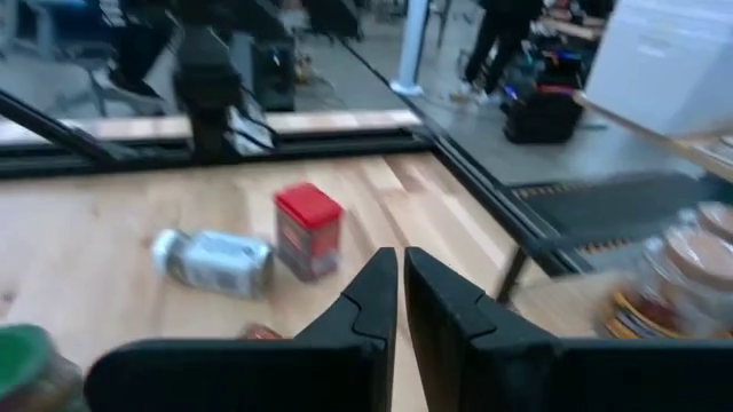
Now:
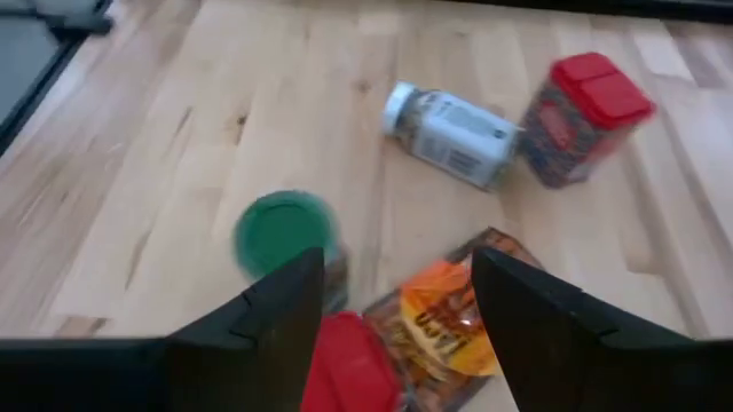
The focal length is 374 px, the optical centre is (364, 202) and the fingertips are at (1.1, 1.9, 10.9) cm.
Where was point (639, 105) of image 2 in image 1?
[330, 211]
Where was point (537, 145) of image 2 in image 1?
[290, 254]
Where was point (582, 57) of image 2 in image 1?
[294, 187]
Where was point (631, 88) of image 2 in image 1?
[327, 201]
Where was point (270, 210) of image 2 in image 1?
out of view
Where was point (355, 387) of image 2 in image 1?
out of view
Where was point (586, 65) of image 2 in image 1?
[297, 192]
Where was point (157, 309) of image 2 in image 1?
out of view
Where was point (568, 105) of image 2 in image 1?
[291, 221]
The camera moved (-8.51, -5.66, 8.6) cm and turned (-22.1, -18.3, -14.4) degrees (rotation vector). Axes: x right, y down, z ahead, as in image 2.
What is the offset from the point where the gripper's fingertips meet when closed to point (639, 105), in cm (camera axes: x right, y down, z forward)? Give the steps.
In image 1: (330, 211)
Lens distortion: small
Corrected for the turn = (330, 211) rotated by (22.1, 18.3, 14.4) degrees = (472, 66)
Parallax in x = 472 - 639 = -167 px
Pixels from centre = 472 - 364 = 108 px
Depth = (focal length · move right - pixels from centre · move ahead) / parallax = (374 · (-8.51) - 108 · 8.6) / (-167) = (-3182.74 - 928.8) / (-167) = -4111.54 / (-167) = 24.6 cm
Right of the camera ≈ 18.3 cm
Down from the camera ≈ -6.5 cm
Offset = (right, down, depth) - fingertips = (18.3, -6.5, 24.6) - (1.1, 1.9, 10.9) = (17.2, -8.4, 13.7) cm
Would closing now pinch that exact spot? no
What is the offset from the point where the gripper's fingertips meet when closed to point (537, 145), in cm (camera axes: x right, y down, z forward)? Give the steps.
In image 1: (290, 254)
Lens distortion: small
Corrected for the turn = (290, 254) rotated by (22.1, 18.3, 14.4) degrees = (418, 103)
Parallax in x = 418 - 537 = -119 px
Pixels from centre = 418 - 364 = 54 px
Depth = (focal length · move right - pixels from centre · move ahead) / parallax = (374 · (-8.51) - 54 · 8.6) / (-119) = (-3182.74 - 464.4) / (-119) = -3647.14 / (-119) = 30.6 cm
Right of the camera = (x - centre x) · depth / focal length = (537 - 364) · 30.6 / 374 = 14.2 cm
Down from the camera = (y - centre y) · depth / focal length = (145 - 202) · 30.6 / 374 = -4.7 cm
Offset = (right, down, depth) - fingertips = (14.2, -4.7, 30.6) - (1.1, 1.9, 10.9) = (13.1, -6.6, 19.7) cm
Would closing now pinch that exact spot? no
